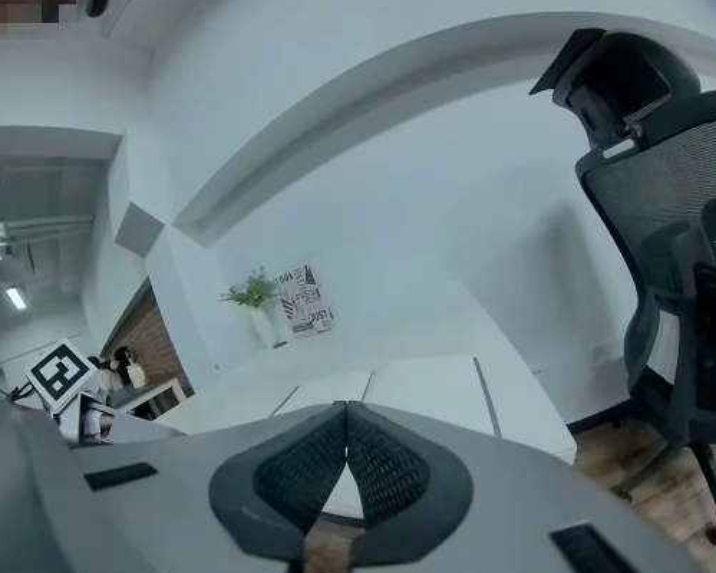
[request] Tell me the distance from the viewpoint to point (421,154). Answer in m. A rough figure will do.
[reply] 0.62 meters
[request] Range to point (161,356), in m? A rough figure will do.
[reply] 1.45 meters
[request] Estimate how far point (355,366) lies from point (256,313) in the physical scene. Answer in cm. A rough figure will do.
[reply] 60 centimeters
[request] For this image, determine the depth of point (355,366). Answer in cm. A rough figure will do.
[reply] 39 centimeters
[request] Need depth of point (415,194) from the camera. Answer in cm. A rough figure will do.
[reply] 65 centimeters
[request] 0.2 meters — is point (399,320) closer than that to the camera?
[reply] No
